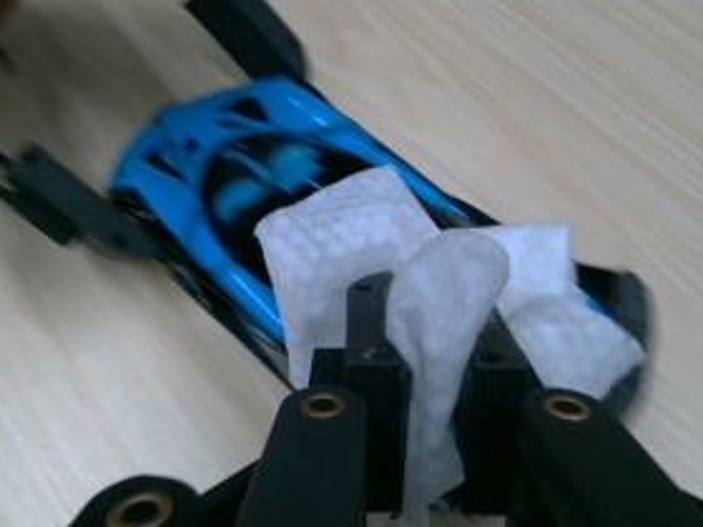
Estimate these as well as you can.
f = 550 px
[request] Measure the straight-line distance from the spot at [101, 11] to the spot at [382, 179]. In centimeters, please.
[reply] About 18.3 centimeters, straight-line.
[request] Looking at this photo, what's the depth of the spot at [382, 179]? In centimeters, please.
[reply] I'd estimate 9.6 centimeters.
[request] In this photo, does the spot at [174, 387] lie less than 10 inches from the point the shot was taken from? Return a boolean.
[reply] True
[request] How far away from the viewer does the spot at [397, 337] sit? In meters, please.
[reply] 0.076 meters from the camera.
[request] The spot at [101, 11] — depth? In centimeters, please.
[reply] It's roughly 22.0 centimeters from the lens.
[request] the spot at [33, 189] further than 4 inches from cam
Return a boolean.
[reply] True
